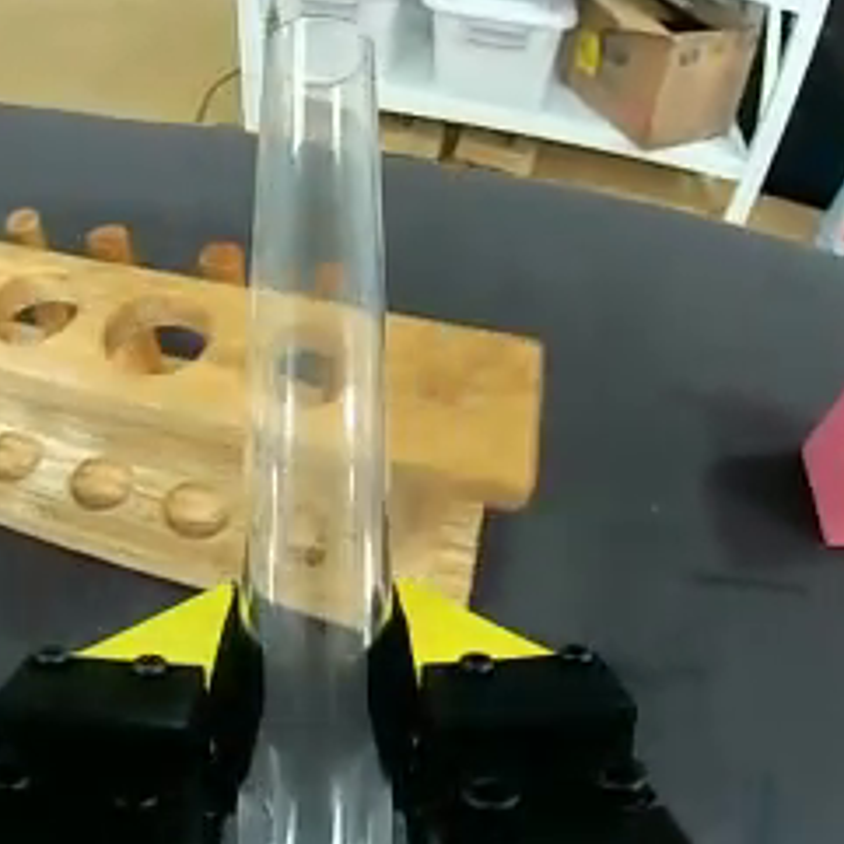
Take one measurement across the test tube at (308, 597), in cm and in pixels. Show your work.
Real size ≈ 2.1 cm
Edges: (243, 597), (386, 597)
Size in the image = 386 − 243 = 143 px
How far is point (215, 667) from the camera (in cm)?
8.6
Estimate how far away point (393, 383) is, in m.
0.13
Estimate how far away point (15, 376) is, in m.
0.14
